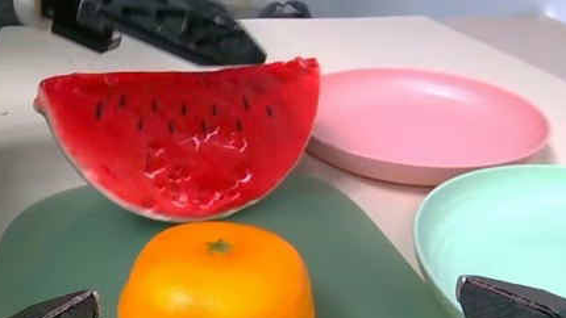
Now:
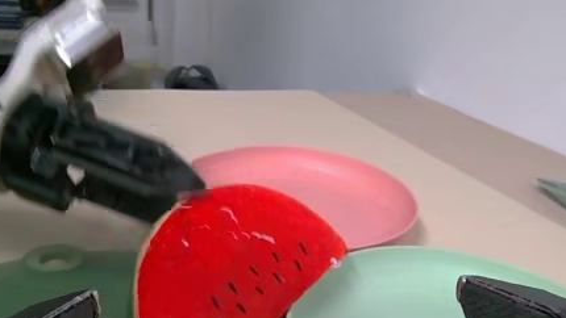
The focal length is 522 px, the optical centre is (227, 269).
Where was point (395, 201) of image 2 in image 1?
[523, 123]
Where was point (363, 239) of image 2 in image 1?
[488, 159]
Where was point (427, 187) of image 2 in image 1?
[558, 111]
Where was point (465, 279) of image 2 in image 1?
on the gripper
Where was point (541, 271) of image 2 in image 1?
out of view
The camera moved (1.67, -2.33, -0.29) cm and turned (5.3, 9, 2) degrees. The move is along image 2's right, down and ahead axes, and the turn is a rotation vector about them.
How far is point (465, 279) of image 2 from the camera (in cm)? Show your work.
In image 1: it moves with the camera, so can't triangulate
Depth ≈ 10.0 cm
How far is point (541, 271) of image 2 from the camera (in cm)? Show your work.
In image 1: out of view, so can't triangulate
Depth ≈ 38.9 cm
